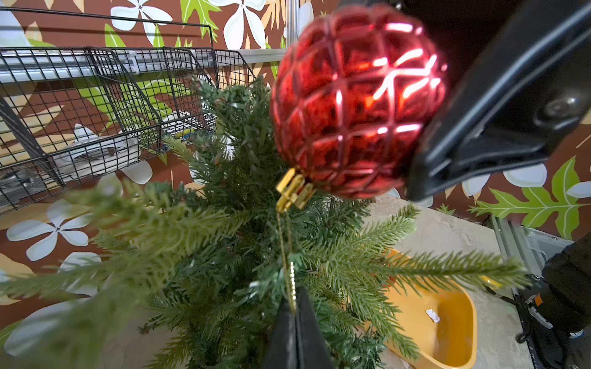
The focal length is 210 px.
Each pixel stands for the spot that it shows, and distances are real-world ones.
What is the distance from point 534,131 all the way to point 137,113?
510 millimetres

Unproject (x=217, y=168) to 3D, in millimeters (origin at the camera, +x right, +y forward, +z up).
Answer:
(-53, 144, 9)

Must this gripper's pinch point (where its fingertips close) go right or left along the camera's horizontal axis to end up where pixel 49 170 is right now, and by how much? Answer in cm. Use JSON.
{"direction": "left", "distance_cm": 25.0}

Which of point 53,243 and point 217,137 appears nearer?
point 217,137

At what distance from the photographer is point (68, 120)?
31.9 cm

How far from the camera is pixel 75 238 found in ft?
1.220

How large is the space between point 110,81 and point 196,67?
161mm

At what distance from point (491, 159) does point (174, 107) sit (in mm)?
524

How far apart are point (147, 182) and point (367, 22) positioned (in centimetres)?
52.9

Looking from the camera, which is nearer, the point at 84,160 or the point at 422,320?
the point at 84,160

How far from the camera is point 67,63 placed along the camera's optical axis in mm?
283

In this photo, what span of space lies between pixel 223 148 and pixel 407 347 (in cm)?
17.8

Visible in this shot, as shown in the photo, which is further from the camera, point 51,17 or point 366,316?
point 51,17

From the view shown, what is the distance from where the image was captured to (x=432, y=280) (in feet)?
0.425

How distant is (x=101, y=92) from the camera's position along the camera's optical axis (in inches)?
13.27

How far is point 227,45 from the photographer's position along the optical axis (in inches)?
20.54

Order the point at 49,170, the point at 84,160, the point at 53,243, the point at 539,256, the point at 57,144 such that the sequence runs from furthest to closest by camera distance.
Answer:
1. the point at 539,256
2. the point at 53,243
3. the point at 57,144
4. the point at 84,160
5. the point at 49,170

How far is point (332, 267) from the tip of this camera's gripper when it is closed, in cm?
7.6

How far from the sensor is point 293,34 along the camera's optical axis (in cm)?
71.3

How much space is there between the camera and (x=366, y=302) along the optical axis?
154 millimetres

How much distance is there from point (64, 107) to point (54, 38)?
0.285 ft

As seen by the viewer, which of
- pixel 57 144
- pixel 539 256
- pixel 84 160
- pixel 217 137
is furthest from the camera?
pixel 539 256

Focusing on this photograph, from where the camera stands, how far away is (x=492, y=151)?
0.066m

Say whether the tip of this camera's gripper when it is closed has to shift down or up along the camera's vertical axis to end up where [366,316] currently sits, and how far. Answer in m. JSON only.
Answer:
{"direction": "down", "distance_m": 0.041}

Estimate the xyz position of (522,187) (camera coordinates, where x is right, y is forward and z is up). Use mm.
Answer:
(630, 568, -12)

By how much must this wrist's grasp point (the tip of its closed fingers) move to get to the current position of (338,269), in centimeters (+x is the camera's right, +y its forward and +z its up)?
(3.4, 6.7, -1.3)

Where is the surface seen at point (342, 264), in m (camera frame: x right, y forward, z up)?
(0.038, 0.161, -0.060)
